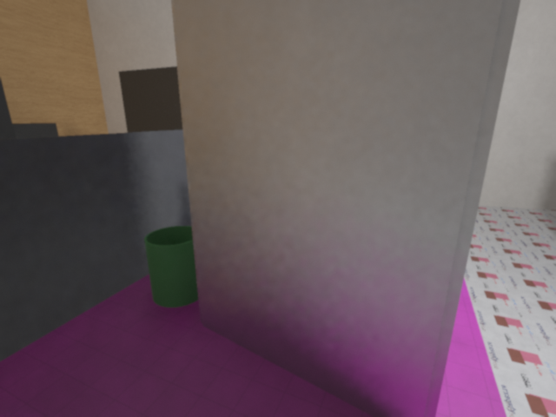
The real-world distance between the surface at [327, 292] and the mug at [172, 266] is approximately 26.8 cm.
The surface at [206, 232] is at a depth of 38.1 cm.
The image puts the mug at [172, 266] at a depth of 46.0 cm.
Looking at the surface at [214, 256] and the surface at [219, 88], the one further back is the surface at [214, 256].
